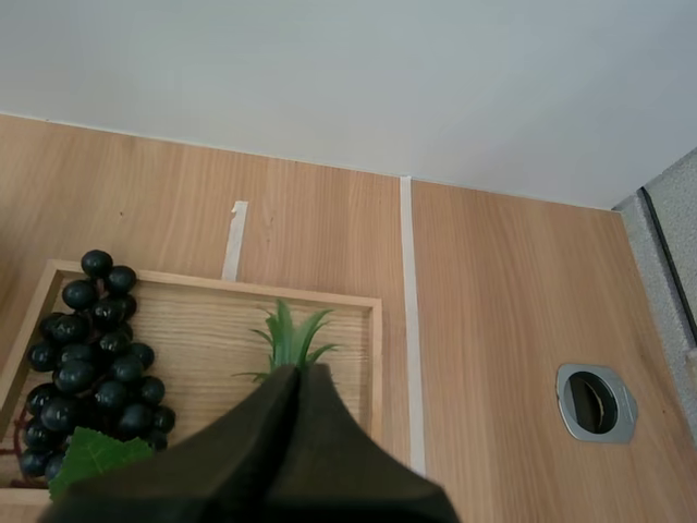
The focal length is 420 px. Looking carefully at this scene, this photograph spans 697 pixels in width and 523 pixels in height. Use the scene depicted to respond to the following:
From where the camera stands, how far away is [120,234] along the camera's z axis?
1.184 feet

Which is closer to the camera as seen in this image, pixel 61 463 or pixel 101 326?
pixel 61 463

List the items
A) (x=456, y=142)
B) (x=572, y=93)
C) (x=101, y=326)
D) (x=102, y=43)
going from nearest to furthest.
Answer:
(x=101, y=326)
(x=102, y=43)
(x=572, y=93)
(x=456, y=142)

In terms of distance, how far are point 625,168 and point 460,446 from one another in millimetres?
330

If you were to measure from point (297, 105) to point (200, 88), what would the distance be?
0.271ft

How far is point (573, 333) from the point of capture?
41.3 cm

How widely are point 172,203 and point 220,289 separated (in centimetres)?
10.8

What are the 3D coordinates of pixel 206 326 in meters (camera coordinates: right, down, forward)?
(-0.115, 0.048, 0.334)

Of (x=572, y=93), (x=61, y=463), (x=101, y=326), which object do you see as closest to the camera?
(x=61, y=463)

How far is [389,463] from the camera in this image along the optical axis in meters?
0.063

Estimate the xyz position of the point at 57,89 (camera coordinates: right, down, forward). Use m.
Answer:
(-0.255, -0.153, 0.362)

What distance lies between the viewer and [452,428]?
0.348m

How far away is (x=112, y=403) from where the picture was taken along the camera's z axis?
25.6cm

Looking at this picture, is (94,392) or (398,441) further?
(398,441)

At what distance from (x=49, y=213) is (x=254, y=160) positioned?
0.184 metres

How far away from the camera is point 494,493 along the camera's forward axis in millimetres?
333

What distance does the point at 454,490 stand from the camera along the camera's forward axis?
32.7 cm

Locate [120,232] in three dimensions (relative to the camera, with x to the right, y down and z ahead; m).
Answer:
(-0.199, -0.029, 0.362)

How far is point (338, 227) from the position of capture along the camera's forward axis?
0.410 m

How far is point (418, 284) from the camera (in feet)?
1.314

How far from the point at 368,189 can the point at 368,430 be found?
23.7 cm

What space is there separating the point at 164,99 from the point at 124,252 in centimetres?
13.8

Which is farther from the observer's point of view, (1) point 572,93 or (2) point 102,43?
(1) point 572,93
